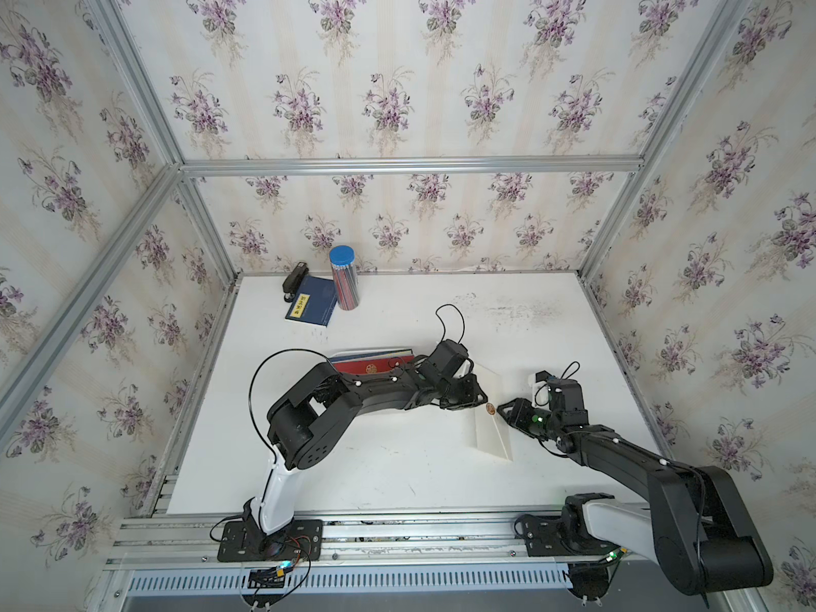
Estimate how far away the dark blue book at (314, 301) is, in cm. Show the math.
True span ≈ 13.1 cm
Endpoints: (295, 294), (333, 308)
Span in the image = sqrt((333 - 295)^2 + (308 - 294)^2) = 40 px
Focal length ≈ 370 px
Depth = focal length * true span / span in the image = 370 * 13.1 / 40 = 121.2 cm
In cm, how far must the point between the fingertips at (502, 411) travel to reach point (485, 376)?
10.3
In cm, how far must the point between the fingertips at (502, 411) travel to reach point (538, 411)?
12.4
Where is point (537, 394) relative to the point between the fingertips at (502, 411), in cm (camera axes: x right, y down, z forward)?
4.6, -6.6, -10.4
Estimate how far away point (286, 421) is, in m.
0.528
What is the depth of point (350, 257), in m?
1.011
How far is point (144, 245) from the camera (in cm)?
86.3
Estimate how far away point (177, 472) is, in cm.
85.2
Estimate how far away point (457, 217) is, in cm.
113.0
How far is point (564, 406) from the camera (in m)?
0.715
